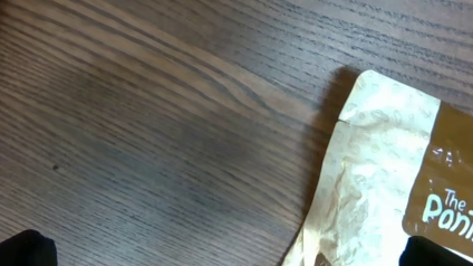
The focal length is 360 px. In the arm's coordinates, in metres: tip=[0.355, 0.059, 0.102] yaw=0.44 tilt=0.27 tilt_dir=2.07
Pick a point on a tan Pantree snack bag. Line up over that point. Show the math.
Tan Pantree snack bag: pixel (428, 174)
Going straight down, the gripper lands at: (225, 147)
Error right in the picture: about 0.099 m
Error up in the picture: about -0.004 m
Picture right, in the arm's axes = (cos(yaw), sin(yaw)) = (cos(0.44), sin(0.44)) = (0.905, 0.426)
Picture up, in the arm's axes = (-sin(yaw), cos(yaw)) = (-0.426, 0.905)
Move = error right * picture right + error up * picture up = 0.099 * (0.905, 0.426) + (-0.004) * (-0.426, 0.905) = (0.091, 0.039) m
New position = tip + move = (0.355, 0.059) + (0.091, 0.039) = (0.446, 0.098) m
Length of the move = sqrt(0.091^2 + 0.039^2) = 0.099 m
Lined up before moving (within 0.02 m)? 0.099 >= 0.02, so no
